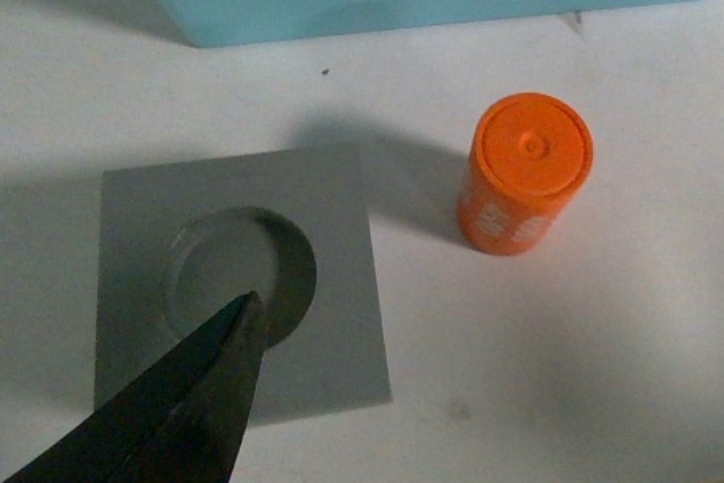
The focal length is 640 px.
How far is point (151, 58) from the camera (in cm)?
32.7
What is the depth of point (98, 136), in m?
0.309
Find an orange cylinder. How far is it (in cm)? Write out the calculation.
Pixel: (533, 152)
Edge pixels: (469, 162), (578, 189)
Apparent size = √((578 − 469)² + (189 − 162)²) = 112 px
Real size ≈ 4.0 cm
Distance from the camera = focal length × real size / apparent size = 640 × 4.0 / 112 = 22.9 cm
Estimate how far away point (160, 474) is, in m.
0.072
